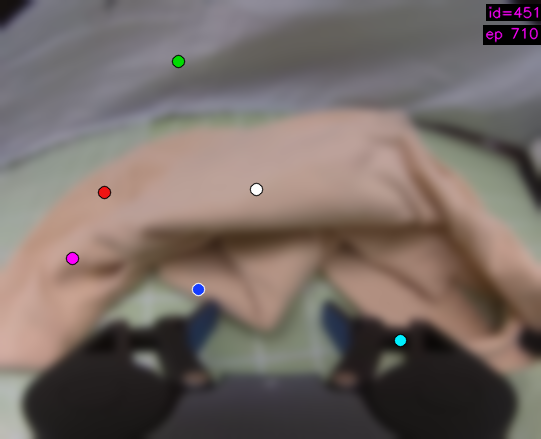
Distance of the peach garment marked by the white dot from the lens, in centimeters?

It's 13.3cm away.

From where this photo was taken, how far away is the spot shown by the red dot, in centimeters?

About 18.8cm from the camera.

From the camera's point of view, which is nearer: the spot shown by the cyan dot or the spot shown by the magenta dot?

The spot shown by the cyan dot sits closer.

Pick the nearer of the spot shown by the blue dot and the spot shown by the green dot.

The spot shown by the blue dot sits closer.

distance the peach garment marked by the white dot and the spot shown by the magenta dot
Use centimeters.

Roughly 14.7cm in a straight line.

